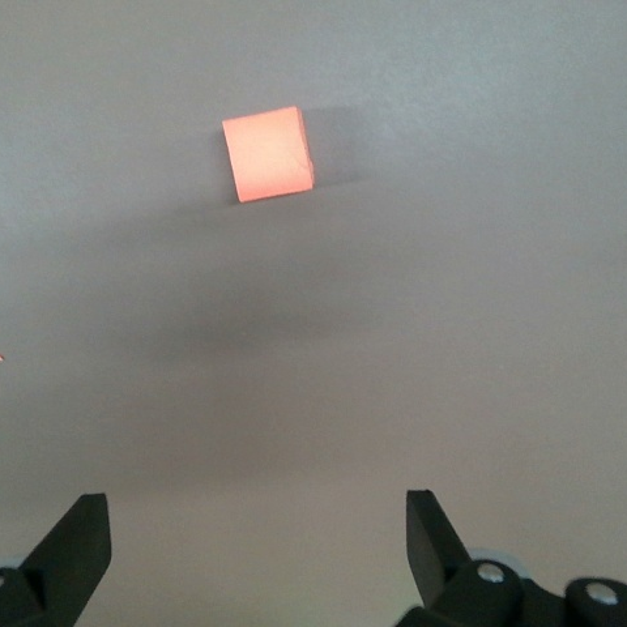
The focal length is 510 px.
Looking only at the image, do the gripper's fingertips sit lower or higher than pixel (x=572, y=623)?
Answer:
higher
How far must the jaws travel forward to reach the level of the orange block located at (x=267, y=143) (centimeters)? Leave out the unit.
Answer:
25
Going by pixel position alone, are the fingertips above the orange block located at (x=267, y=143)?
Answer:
no
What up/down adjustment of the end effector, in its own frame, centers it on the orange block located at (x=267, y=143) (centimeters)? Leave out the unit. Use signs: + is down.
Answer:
-17
